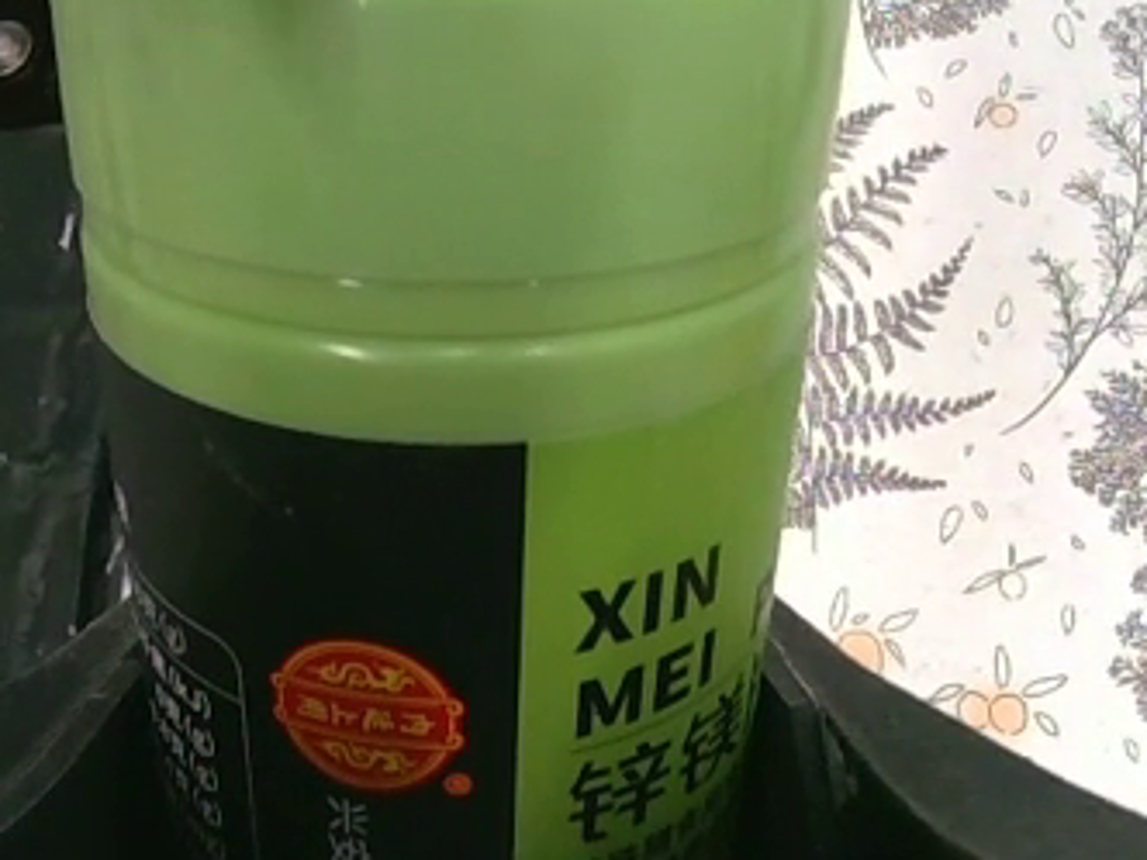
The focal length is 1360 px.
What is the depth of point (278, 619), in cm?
8.3
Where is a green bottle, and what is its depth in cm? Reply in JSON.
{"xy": [450, 146], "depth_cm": 6.7}
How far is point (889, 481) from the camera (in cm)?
34.7
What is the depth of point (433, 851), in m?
0.089
